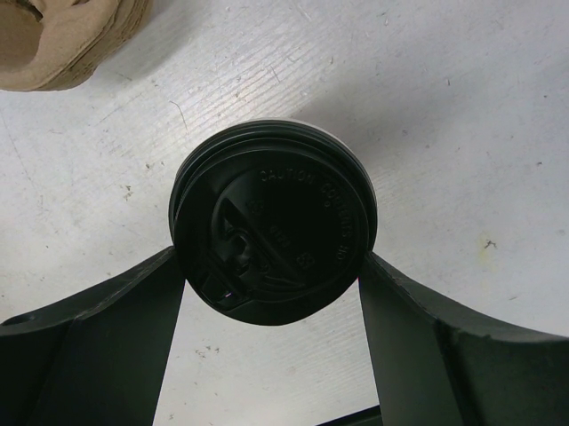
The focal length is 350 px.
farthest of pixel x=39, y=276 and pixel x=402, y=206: pixel x=39, y=276
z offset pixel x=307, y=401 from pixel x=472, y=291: 5.4 cm
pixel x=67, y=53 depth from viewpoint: 15.8 cm
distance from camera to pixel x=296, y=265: 14.2 cm
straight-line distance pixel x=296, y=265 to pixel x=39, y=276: 26.1 cm
